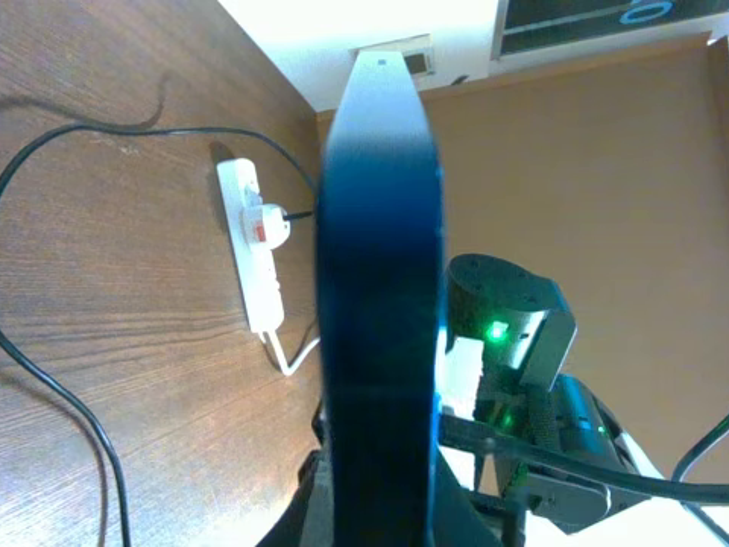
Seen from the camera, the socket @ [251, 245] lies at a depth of 57.4 cm.
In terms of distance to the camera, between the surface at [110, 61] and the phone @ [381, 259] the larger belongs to the surface at [110, 61].
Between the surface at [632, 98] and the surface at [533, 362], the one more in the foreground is the surface at [533, 362].
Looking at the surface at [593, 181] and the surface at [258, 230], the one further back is the surface at [593, 181].
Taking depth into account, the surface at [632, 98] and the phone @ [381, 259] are 105.2 cm apart.
